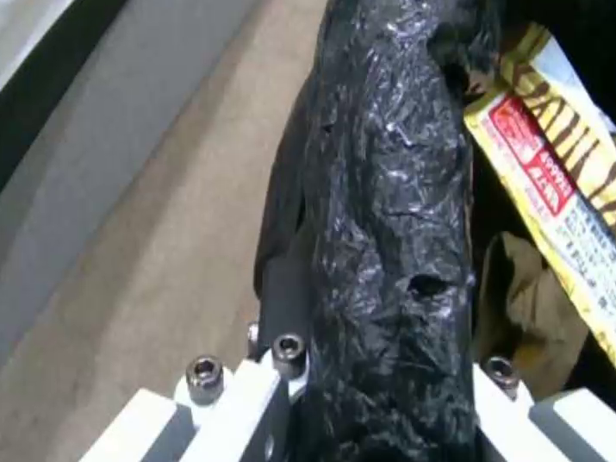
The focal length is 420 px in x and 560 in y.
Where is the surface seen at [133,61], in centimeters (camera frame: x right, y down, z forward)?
(-22.5, -16.3, 53.2)

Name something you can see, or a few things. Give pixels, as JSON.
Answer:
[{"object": "brown crumpled paper bag", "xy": [530, 306]}]

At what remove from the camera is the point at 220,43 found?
70.5 centimetres

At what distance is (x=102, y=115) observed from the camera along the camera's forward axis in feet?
1.68

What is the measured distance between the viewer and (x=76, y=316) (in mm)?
522

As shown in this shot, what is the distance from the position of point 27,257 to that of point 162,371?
189 millimetres

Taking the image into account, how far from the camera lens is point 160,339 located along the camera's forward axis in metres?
0.51

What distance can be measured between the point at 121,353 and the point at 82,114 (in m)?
0.22

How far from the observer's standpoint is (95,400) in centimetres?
47.7

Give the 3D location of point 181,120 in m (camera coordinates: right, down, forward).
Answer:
(-0.200, -0.131, 0.659)

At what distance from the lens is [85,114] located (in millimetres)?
487

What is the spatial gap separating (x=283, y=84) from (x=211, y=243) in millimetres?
243

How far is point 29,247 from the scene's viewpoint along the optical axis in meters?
0.48

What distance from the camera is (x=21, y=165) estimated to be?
431 millimetres

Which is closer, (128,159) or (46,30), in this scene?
(46,30)

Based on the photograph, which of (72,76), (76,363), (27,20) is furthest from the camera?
(76,363)

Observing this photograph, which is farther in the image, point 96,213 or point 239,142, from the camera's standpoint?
point 239,142

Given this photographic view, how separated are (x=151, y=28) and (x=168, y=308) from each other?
0.898ft
